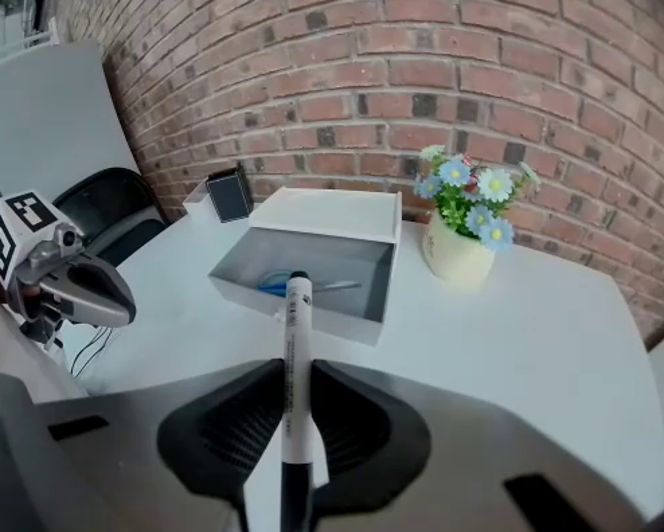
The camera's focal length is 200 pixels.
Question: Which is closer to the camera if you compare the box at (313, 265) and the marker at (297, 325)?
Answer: the marker

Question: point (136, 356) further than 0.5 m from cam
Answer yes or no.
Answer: no

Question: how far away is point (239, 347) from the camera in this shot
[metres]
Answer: about 0.235 m

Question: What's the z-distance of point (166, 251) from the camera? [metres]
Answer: about 0.406 m

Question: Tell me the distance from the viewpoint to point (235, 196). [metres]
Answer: about 0.448 m

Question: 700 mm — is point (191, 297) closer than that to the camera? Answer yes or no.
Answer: yes

